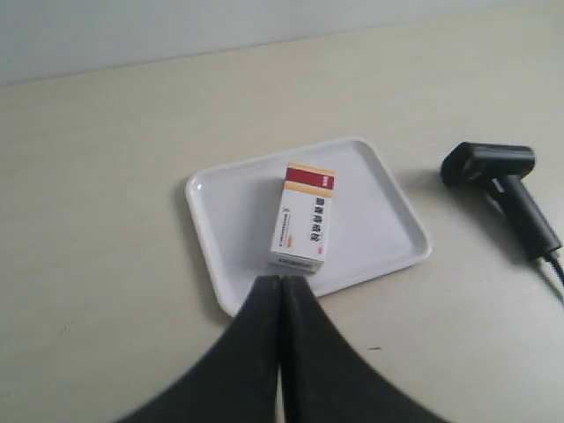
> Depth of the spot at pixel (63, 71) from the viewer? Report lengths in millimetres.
598 millimetres or so.
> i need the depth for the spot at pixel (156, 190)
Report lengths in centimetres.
It's about 51.8 centimetres away.
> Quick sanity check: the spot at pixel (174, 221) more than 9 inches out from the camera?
yep
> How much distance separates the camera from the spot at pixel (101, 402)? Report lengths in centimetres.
It's about 38.7 centimetres away.
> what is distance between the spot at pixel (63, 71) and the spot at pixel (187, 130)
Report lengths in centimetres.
Straight line: 19.2 centimetres.
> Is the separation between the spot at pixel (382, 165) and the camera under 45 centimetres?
nope
